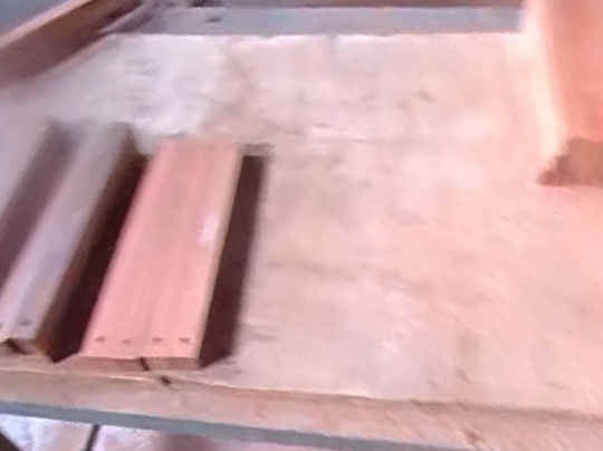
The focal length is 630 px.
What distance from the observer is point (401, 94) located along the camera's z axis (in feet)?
2.983

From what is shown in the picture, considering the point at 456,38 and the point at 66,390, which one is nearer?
the point at 66,390

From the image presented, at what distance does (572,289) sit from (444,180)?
0.671 ft

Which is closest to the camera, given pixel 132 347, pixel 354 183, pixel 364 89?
pixel 132 347

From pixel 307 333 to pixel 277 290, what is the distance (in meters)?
0.059

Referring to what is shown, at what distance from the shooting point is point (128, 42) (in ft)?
3.252

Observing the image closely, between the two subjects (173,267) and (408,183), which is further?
(408,183)

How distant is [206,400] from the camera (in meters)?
0.665

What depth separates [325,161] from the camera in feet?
2.732

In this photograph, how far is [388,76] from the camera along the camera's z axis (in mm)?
940

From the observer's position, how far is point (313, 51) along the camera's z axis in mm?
974

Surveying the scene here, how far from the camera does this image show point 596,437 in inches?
23.80

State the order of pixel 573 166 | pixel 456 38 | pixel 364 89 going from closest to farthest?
pixel 573 166 → pixel 364 89 → pixel 456 38

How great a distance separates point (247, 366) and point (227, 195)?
0.214 metres

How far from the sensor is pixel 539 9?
0.891 meters

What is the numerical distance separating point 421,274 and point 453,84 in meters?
0.341

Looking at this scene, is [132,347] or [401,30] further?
[401,30]

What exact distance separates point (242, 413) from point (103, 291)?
0.672ft

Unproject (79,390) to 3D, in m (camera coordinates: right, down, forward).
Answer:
(-0.238, 0.177, 0.681)

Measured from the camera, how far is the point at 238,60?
98.0cm

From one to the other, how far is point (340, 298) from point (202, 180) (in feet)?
0.774

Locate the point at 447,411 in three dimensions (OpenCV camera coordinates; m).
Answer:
(0.146, 0.186, 0.634)

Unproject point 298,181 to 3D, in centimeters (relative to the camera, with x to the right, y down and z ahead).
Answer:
(-0.4, -5.8, 83.1)
